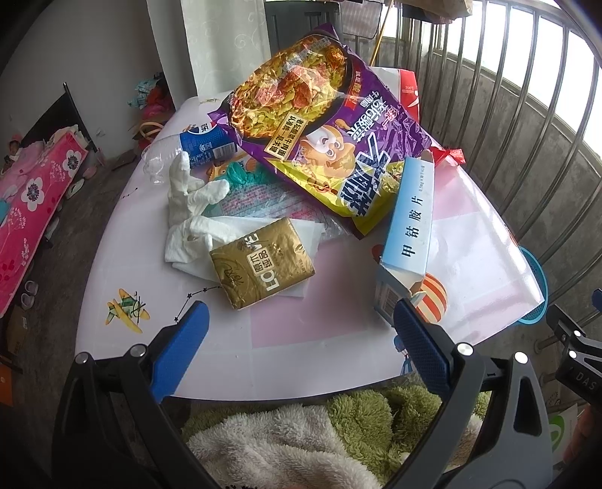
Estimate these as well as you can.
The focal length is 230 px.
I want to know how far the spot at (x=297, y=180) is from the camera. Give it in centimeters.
~21.5 cm
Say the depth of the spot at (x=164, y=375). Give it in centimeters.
~5.8 cm
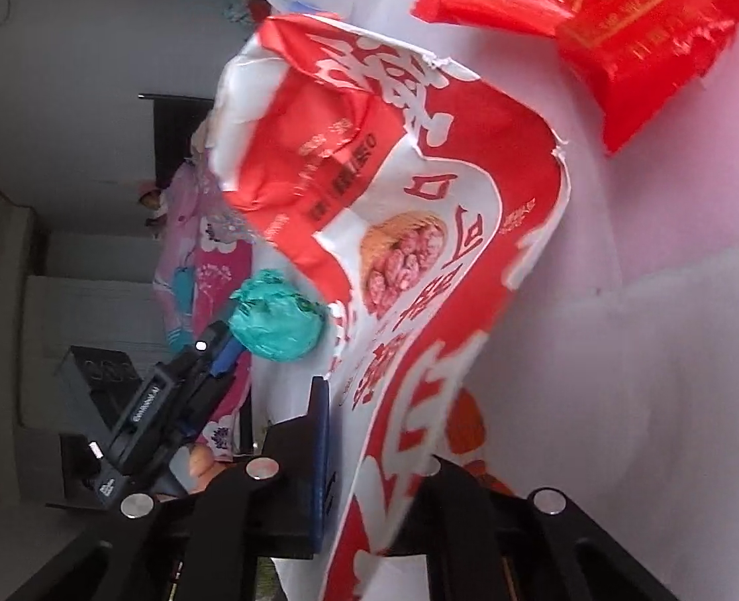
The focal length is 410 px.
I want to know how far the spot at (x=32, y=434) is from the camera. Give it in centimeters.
~262.4 cm
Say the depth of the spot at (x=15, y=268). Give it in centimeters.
~258.0 cm
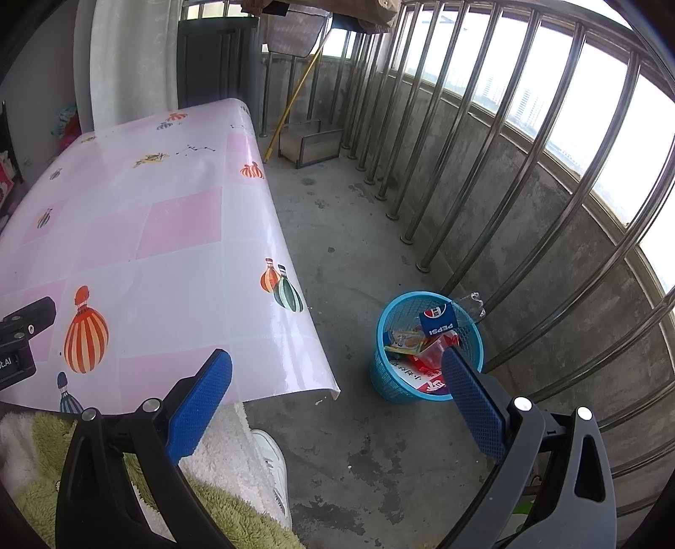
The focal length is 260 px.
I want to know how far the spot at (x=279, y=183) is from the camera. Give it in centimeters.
~115.5 cm
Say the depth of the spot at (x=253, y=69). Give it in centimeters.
~82.8 cm
